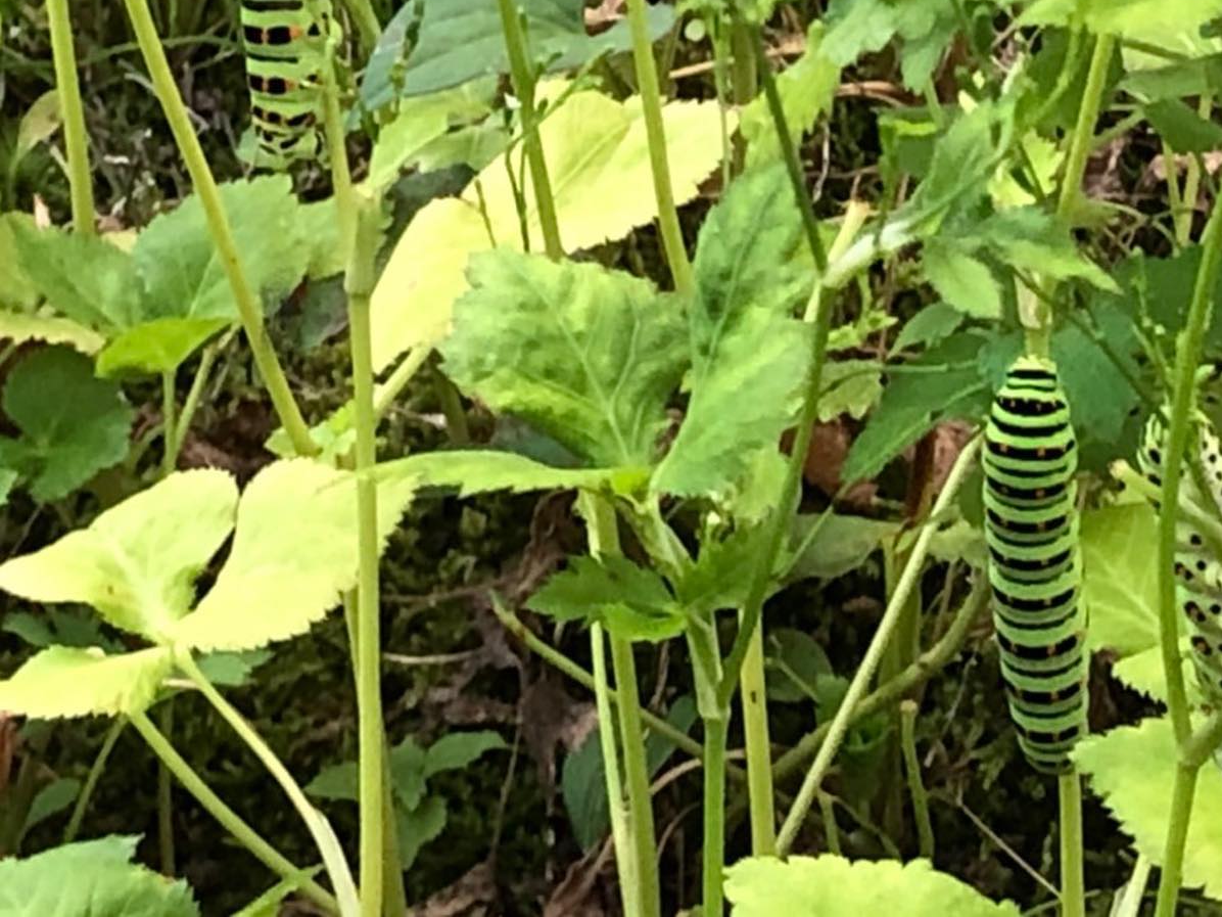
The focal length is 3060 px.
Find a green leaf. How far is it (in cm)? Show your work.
Location: (505, 199)
Endpoints: (373, 305), (714, 102)
Apparent span = sqrt((714 - 373)**2 + (305 - 102)**2) = 397 px
True span ~ 4.2 cm
Distance from the camera = focal length * true span / apparent span = 3060 * 4.2 / 397 = 32.4 cm
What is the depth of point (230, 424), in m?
0.392
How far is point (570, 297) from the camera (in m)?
0.237
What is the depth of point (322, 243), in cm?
33.2
